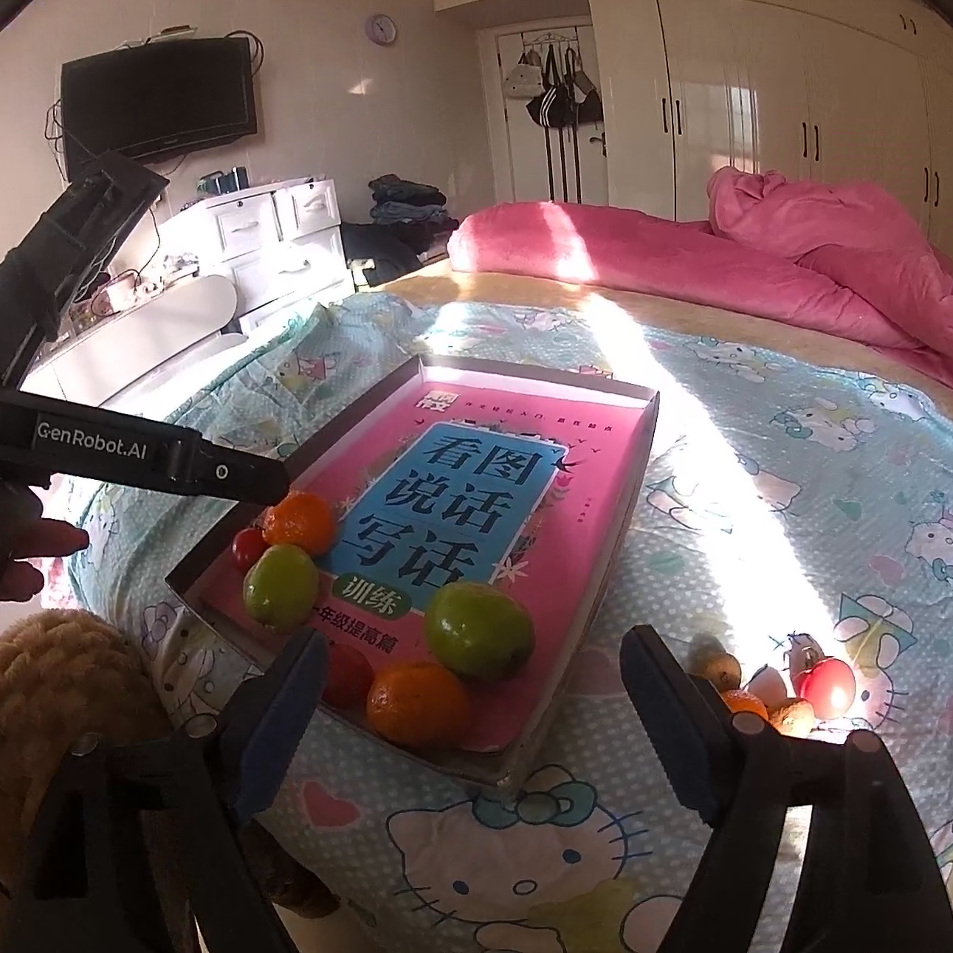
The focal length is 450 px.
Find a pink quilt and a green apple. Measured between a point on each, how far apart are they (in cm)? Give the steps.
Pink quilt: at (816, 252), depth ≈ 59.1 cm
Green apple: at (480, 630), depth ≈ 17.9 cm
Gap in the image plane ≈ 86.0 cm
Depth gap = 59.1 − 17.9 = 41.2 cm
Total distance = √(gap in the image plane² + depth gap²) = √(86.0² + 41.2²) = 95.4 cm
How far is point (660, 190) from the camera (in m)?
1.943
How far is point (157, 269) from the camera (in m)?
0.968
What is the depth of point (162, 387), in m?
0.548
